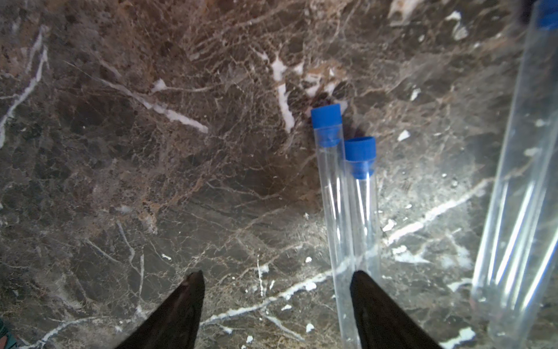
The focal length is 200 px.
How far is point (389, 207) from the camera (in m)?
0.117
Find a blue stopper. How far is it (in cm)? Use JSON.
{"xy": [359, 147], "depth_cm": 10.5}
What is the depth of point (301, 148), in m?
0.120
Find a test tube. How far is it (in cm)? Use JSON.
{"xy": [326, 115], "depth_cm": 10.2}
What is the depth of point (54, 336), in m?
0.228
